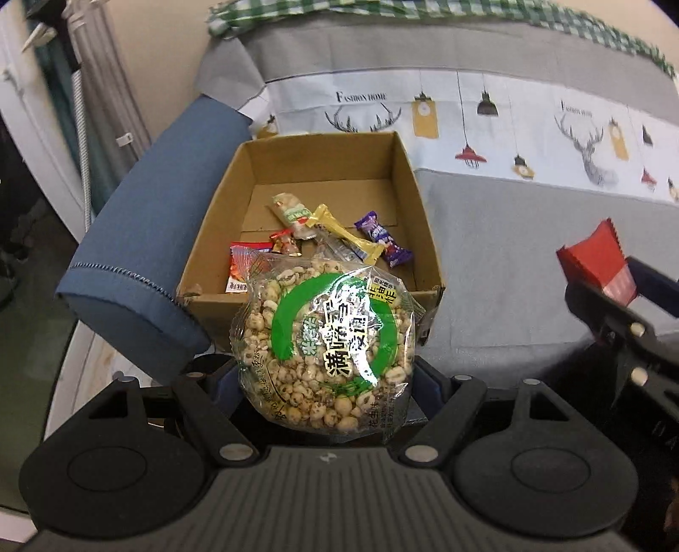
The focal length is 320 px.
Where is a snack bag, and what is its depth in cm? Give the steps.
Location: (324, 334)
Edge pixels: (231, 333), (412, 358)
Apparent size = sqrt((412 - 231)^2 + (358 - 333)^2) = 183 px
Real size ≈ 7.9 cm
Depth = focal length * real size / apparent size = 320 * 7.9 / 183 = 13.8 cm
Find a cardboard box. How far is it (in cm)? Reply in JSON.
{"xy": [354, 173], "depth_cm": 56.7}
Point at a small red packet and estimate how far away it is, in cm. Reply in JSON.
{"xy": [597, 261], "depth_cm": 12.3}
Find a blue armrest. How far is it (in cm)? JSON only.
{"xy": [121, 278], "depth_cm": 30.5}
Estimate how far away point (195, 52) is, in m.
0.725
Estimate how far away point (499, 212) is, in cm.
54.0
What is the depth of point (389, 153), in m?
0.527
